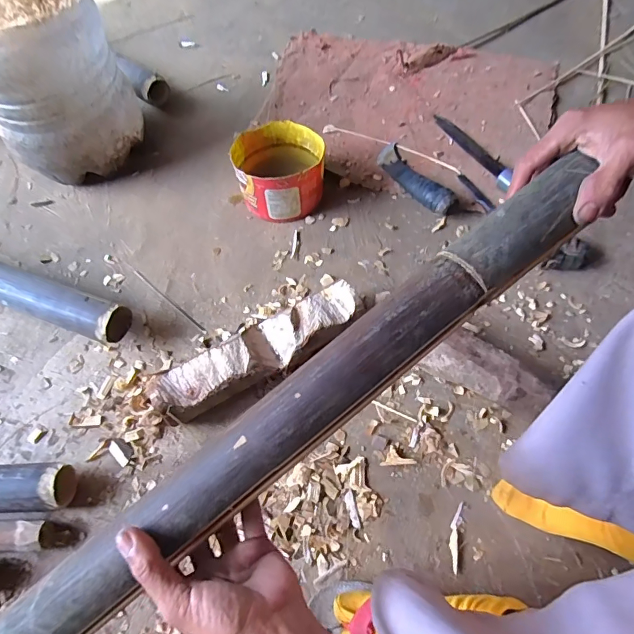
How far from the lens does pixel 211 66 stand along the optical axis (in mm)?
1020

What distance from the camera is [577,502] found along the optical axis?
1.260 ft

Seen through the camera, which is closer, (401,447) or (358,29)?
(401,447)

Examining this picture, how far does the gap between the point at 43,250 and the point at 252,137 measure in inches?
15.91

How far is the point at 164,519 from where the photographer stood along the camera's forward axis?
294 millimetres

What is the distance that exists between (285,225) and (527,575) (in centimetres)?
59.6

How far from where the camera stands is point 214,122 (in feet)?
3.036

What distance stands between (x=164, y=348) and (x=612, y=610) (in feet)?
1.986

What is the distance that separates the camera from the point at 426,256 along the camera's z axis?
71.3cm

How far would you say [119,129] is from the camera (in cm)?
77.1

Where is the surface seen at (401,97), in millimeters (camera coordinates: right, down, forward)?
(173, -447, 902)

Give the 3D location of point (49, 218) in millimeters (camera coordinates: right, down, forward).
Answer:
(-476, -175, 788)

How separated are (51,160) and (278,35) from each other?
61.0cm

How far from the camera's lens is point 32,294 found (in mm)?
628

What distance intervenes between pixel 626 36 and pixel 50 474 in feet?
4.227

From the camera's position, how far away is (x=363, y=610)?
46.7 cm

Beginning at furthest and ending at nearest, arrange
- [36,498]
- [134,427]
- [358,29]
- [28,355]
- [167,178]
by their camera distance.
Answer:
1. [358,29]
2. [167,178]
3. [28,355]
4. [134,427]
5. [36,498]

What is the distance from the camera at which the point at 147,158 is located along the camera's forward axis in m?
0.847

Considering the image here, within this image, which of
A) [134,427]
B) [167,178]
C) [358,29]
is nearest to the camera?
[134,427]

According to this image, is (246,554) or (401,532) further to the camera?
(401,532)

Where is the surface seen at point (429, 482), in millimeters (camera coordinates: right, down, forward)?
(142, 208, 558)

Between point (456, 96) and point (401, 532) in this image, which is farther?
point (456, 96)

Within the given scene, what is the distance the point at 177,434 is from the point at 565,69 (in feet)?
3.288
